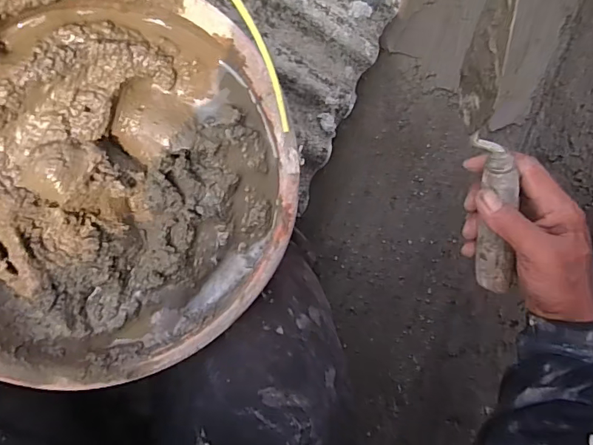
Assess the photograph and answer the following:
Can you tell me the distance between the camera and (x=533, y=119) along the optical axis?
70.0 centimetres

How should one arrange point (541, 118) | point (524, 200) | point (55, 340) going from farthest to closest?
point (541, 118) → point (524, 200) → point (55, 340)

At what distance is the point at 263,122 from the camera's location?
1.236 ft

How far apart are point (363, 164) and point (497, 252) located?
32.8 centimetres

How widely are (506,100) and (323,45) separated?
32.3 centimetres

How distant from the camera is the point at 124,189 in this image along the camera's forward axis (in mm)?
337

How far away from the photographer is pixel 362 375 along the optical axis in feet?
2.404

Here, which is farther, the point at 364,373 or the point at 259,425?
the point at 364,373

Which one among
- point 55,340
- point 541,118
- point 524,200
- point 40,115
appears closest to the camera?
point 40,115

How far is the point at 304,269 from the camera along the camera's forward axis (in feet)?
1.603

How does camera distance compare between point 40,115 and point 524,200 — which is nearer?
point 40,115

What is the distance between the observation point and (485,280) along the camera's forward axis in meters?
0.433

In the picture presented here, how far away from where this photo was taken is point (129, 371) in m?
0.363

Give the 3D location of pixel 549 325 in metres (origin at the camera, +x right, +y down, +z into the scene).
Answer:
(0.205, 0.082, 0.378)

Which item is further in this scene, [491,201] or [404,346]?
[404,346]

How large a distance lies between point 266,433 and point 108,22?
1.113 ft

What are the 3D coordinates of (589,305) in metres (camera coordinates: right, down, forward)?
(0.226, 0.064, 0.359)

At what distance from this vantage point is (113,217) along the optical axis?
36.6 centimetres

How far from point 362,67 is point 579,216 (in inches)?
13.96

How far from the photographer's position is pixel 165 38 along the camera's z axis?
340mm

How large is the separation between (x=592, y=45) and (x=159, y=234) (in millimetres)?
655

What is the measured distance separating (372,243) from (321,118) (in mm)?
221

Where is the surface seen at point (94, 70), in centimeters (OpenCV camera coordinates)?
(-14.0, -10.6, 32.0)
